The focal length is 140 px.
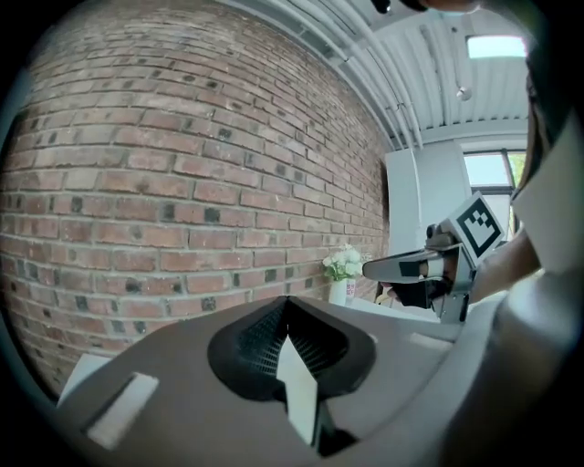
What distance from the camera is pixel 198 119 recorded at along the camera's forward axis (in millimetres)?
271

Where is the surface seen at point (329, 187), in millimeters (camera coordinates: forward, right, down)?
(609, 183, -207)

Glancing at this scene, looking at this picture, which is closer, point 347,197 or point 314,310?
point 314,310

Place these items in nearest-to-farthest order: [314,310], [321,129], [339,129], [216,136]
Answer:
[314,310] → [216,136] → [321,129] → [339,129]

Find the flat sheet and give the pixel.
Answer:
(298,388)

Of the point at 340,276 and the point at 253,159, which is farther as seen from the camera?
the point at 340,276

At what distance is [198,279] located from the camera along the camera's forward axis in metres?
0.30

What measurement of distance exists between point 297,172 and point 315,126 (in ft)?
0.99

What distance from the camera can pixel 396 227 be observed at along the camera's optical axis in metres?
1.03

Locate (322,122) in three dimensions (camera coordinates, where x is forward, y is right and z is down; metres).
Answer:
(0.582, 0.163, -0.557)

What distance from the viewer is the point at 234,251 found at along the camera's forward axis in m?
0.36

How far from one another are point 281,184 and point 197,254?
0.33 metres

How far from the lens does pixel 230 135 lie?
332 mm

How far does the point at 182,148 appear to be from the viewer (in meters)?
0.26

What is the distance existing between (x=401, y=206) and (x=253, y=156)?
4.056 feet

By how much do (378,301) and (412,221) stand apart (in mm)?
713

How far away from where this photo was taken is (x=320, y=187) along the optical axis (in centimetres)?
56.8

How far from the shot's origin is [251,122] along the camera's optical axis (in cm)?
36.6
